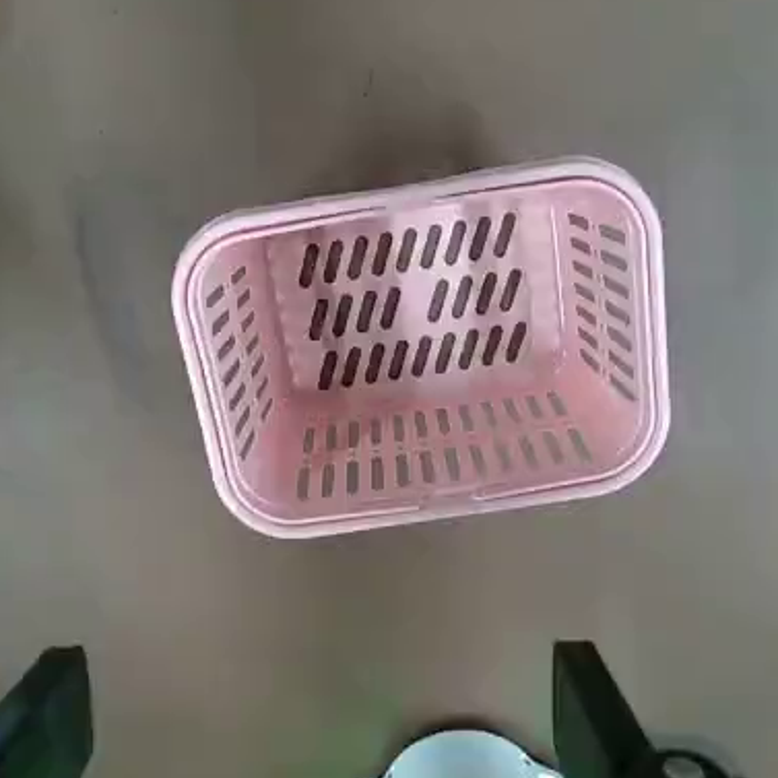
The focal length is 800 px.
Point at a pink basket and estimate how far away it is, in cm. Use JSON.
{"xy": [432, 349], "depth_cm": 61.3}
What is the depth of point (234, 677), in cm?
70.7
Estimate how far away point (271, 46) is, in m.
0.550
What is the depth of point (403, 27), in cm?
54.5
